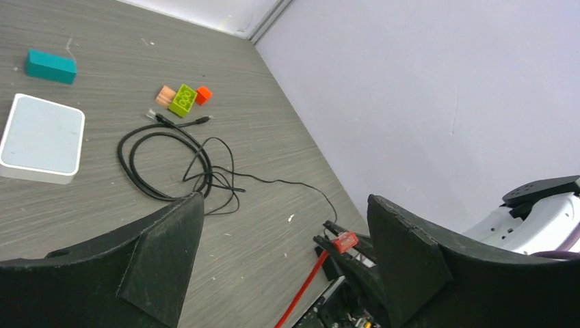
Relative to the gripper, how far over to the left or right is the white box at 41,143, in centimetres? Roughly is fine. Left by 28 centimetres.
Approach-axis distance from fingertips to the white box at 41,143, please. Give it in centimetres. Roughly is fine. 15 centimetres.
